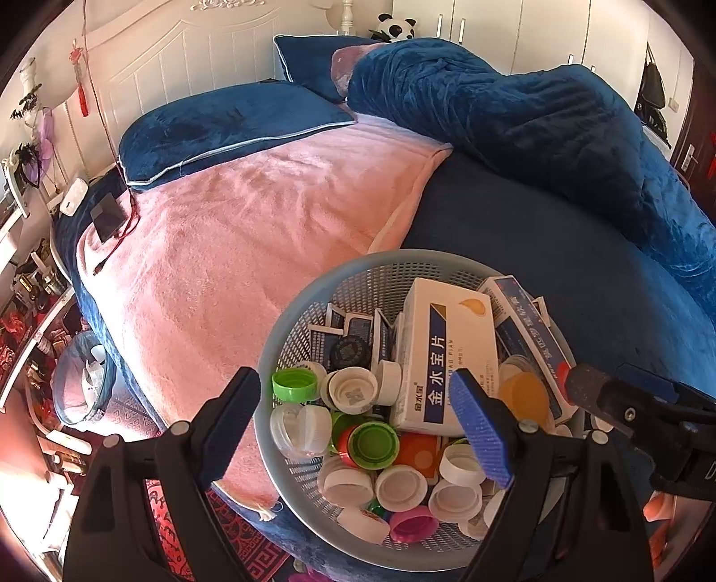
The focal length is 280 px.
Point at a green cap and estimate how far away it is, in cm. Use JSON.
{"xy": [294, 386], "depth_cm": 16.2}
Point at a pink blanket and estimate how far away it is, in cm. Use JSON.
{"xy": [251, 233], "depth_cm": 36.6}
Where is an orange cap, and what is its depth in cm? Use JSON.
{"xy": [524, 399], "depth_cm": 13.4}
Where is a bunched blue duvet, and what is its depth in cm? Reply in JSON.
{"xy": [515, 117], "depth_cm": 48.2}
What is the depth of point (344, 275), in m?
0.24
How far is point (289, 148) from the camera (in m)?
0.59
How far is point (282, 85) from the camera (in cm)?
67.6
